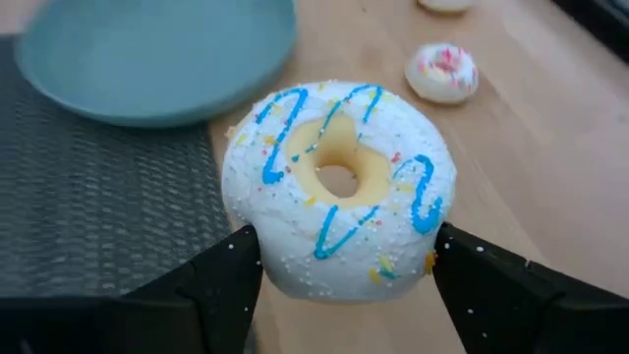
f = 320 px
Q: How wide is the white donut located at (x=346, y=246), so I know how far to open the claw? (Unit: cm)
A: 6.9 centimeters
